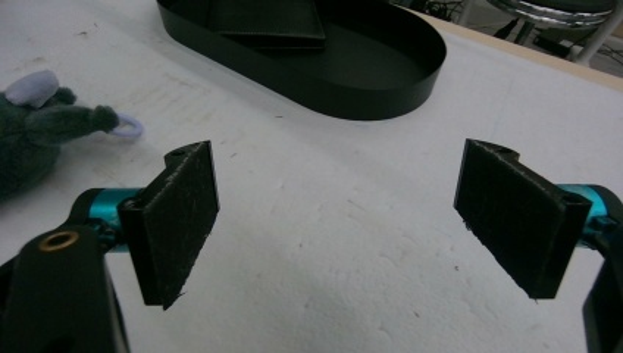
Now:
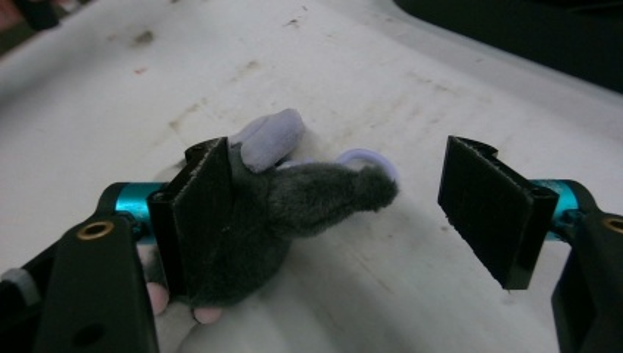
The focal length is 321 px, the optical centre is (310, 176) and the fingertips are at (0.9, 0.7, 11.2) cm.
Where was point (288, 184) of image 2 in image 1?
[43, 112]
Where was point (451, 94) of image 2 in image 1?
[188, 87]
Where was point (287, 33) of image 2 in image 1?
[76, 40]
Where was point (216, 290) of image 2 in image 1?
out of view
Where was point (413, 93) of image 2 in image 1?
[165, 85]
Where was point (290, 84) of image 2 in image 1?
[73, 75]
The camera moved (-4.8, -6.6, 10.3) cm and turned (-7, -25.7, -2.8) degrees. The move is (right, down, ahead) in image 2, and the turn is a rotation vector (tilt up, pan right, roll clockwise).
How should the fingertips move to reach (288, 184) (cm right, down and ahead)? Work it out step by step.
Same point in image 1: (43, 112)
Lens distortion: small
Corrected for the turn = (43, 112) rotated by (7, 25.7, 2.8) degrees = (229, 80)
Shift in y = 80 - 184 = -104 px
Pixels from centre = 80 - 176 = -96 px
Depth = (focal length · move down - pixels from centre · move ahead) / shift = (321 · (-6.6) - (-96) · 10.3) / (-104) = (-2118.6 - (-988.8)) / (-104) = -1129.8 / (-104) = 10.9 cm
Right of the camera = (x - centre x) · depth / focal length = (288 - 310) · 10.9 / 321 = -0.7 cm
Down from the camera = (y - centre y) · depth / focal length = (184 - 176) · 10.9 / 321 = 0.3 cm
From the fingertips = (right, down, depth) - fingertips = (-0.7, 0.3, 10.9) - (0.9, 0.7, 11.2) = (-1.6, -0.4, -0.3) cm
Would the fingertips close on that exact spot? yes
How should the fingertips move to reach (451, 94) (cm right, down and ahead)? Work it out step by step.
Same point in image 1: (188, 87)
Lens distortion: small
Corrected for the turn = (188, 87) rotated by (7, 25.7, 2.8) degrees = (341, 47)
Shift in x = 341 - 451 = -110 px
Pixels from centre = 341 - 310 = 31 px
Depth = (focal length · move right - pixels from centre · move ahead) / shift = (321 · (-4.8) - 31 · 10.3) / (-110) = (-1540.8 - 319.3) / (-110) = -1860.1 / (-110) = 16.9 cm
Right of the camera = (x - centre x) · depth / focal length = (451 - 310) · 16.9 / 321 = 7.4 cm
Down from the camera = (y - centre y) · depth / focal length = (94 - 176) · 16.9 / 321 = -4.3 cm
From the fingertips = (right, down, depth) - fingertips = (7.4, -4.3, 16.9) - (0.9, 0.7, 11.2) = (6.5, -5.0, 5.7) cm
Would the fingertips close on that exact spot? no
